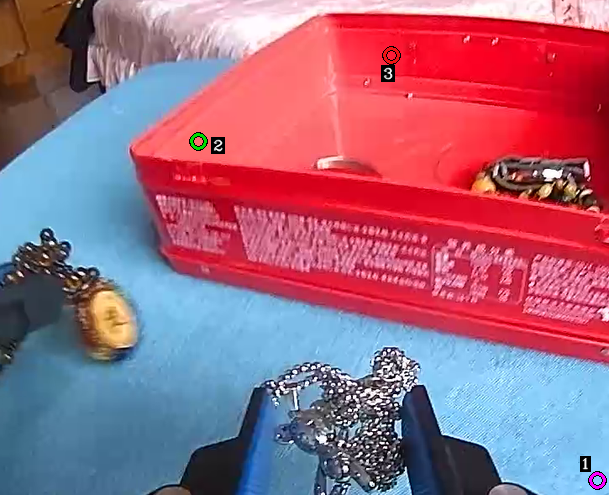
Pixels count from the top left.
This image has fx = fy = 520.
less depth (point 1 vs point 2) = Point 1
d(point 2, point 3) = 18.3 centimeters
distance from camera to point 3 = 36.8 centimeters
